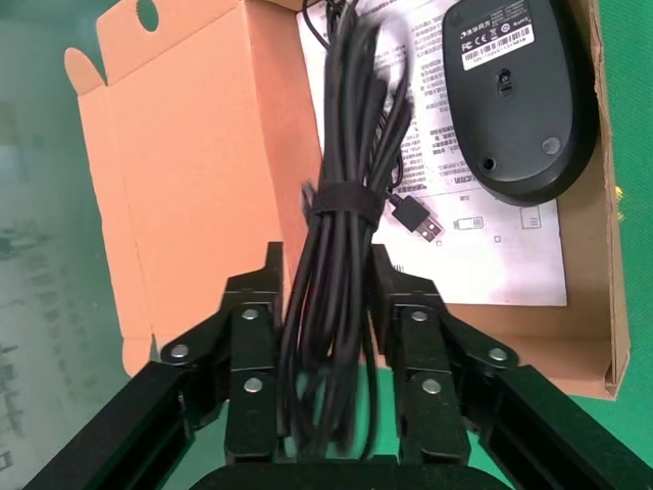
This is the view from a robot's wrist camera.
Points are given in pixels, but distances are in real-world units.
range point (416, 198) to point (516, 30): 10.7 centimeters.
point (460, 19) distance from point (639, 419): 21.9 centimeters.
